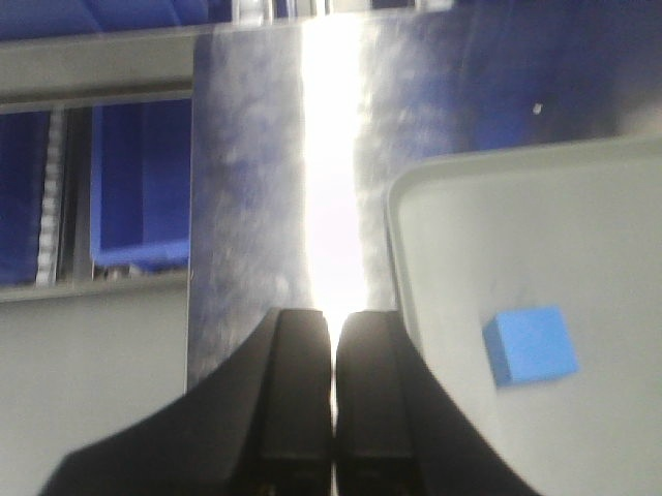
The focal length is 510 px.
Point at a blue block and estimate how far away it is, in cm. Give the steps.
Pixel: (529, 346)
Opposite edges: (488, 355), (568, 336)
Span in pixels = √((568 - 488)² + (355 - 336)²) = 82 px
Actual span ≈ 4.4 cm
Distance = focal length × actual span / span in pixels = 510 × 4.4 / 82 = 27.4 cm
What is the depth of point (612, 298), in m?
0.314
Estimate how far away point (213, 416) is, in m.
0.076
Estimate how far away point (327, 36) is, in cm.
42.2
